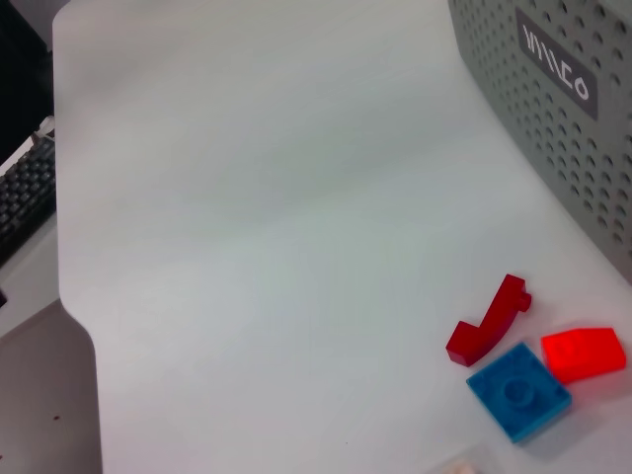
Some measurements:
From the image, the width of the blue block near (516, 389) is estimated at 1.2 in.
